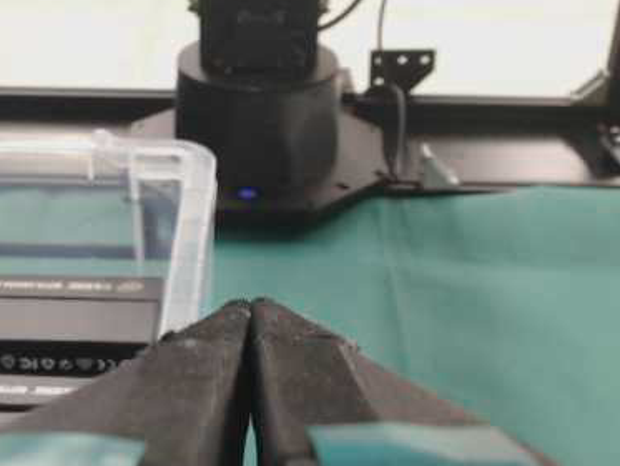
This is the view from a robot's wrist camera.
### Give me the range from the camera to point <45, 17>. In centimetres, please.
256.7 cm

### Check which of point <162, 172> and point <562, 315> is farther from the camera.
point <562, 315>

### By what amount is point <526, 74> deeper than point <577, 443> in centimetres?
231.1 cm

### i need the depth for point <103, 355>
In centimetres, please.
46.5 cm

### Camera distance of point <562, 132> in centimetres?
87.5 cm

